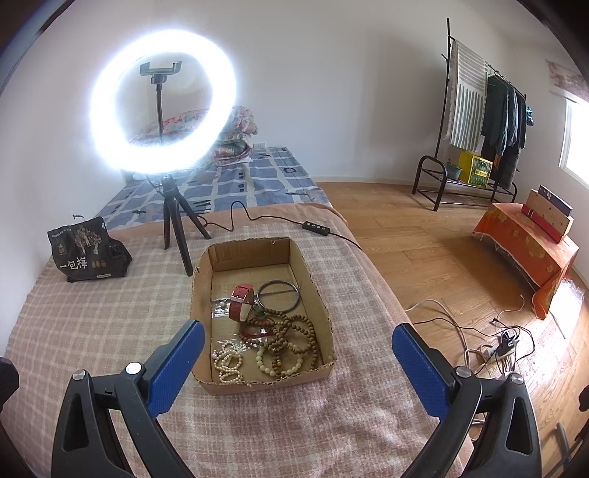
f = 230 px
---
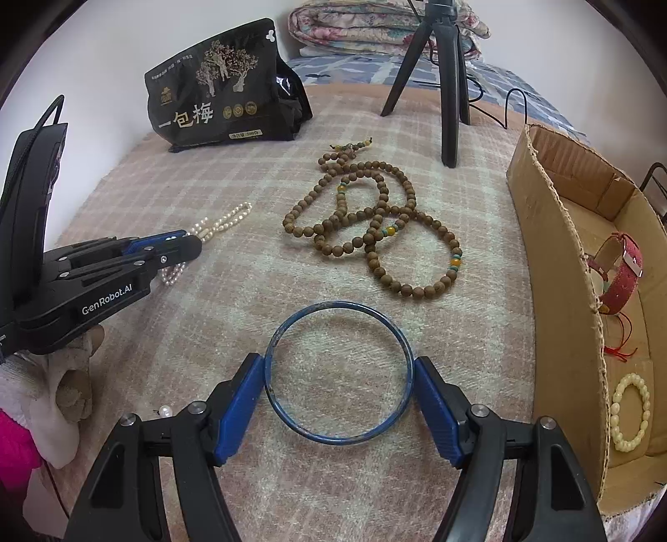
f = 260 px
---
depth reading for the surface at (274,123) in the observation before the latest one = 144.8 centimetres.
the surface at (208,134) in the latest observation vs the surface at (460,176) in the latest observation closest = The surface at (460,176) in the latest observation.
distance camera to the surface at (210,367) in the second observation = 12.8 centimetres.
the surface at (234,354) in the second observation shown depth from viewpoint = 13.1 centimetres.
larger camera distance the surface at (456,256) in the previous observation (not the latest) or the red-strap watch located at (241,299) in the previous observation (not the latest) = The surface at (456,256) in the previous observation (not the latest).
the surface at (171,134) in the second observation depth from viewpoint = 26.5 centimetres.
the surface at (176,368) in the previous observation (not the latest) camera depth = 7.6 centimetres.
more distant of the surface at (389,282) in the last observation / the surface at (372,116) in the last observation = The surface at (372,116) in the last observation.
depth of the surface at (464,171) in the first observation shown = 146.9 centimetres.
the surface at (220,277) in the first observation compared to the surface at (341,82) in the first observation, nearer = The surface at (220,277) in the first observation.
